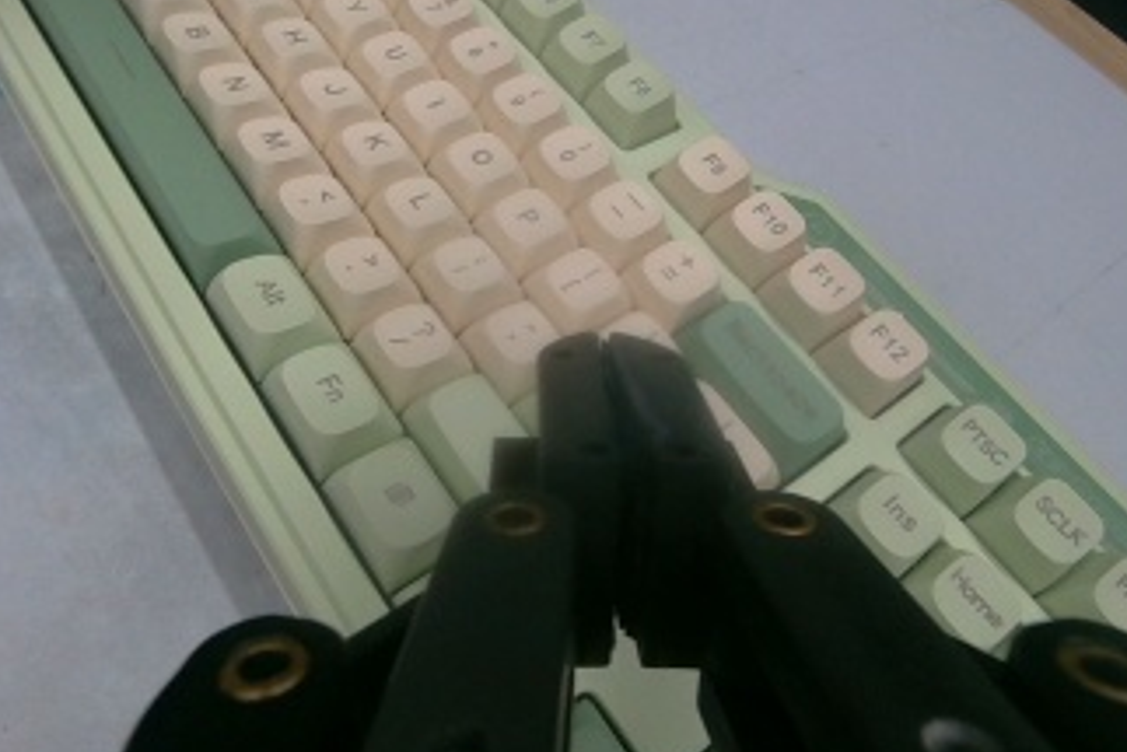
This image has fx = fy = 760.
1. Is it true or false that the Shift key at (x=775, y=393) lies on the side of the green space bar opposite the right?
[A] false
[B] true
[A]
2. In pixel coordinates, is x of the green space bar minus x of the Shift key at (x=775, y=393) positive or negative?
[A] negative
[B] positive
[A]
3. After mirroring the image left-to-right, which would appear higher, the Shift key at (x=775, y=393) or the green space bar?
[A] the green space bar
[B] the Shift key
[A]
